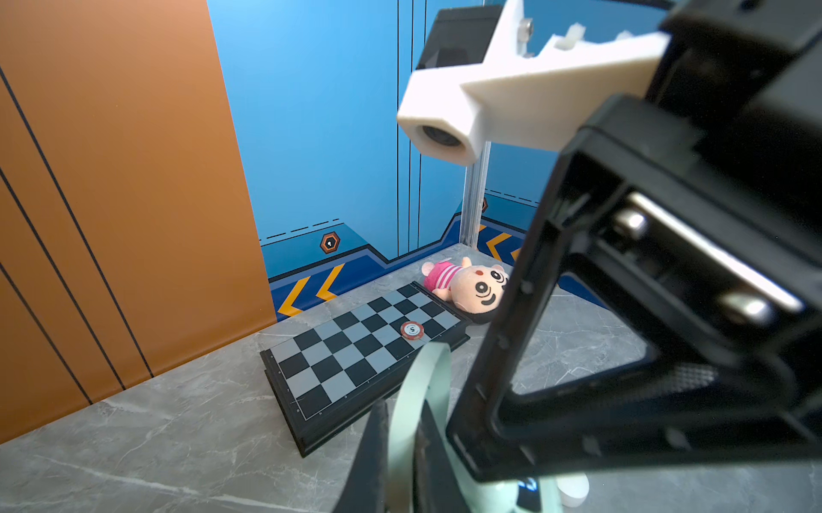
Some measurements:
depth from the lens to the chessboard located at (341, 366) 0.425 meters
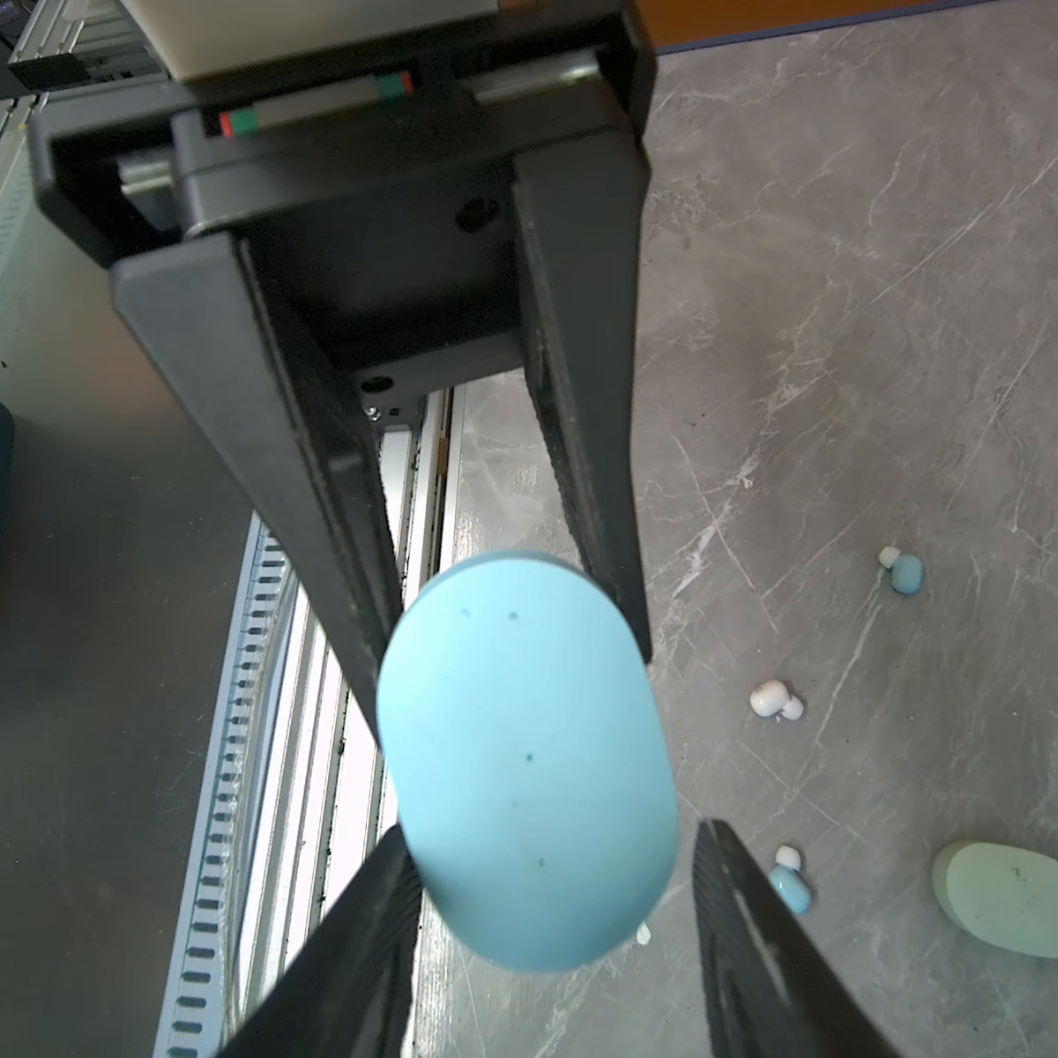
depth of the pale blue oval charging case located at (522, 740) 0.081 meters
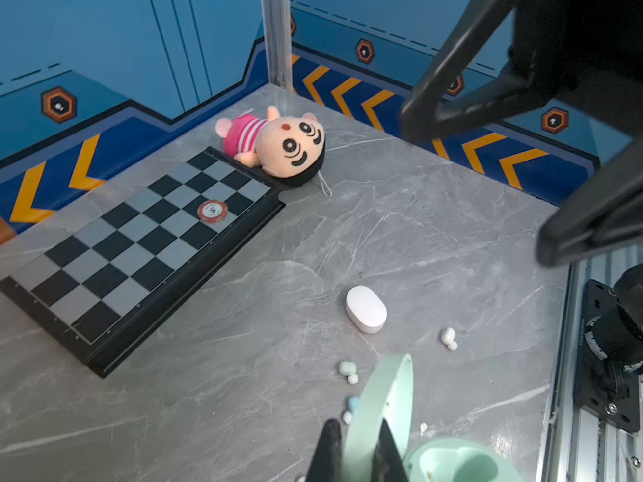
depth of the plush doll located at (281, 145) 0.510 meters
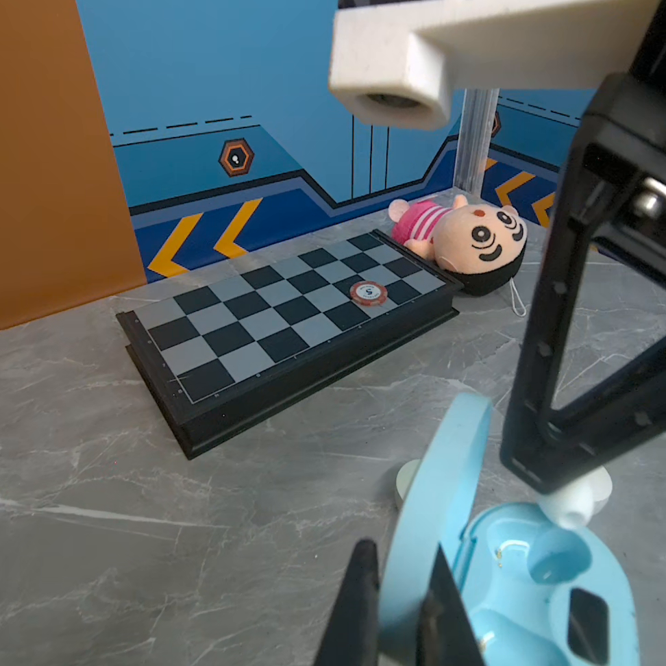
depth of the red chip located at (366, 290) 0.497 meters
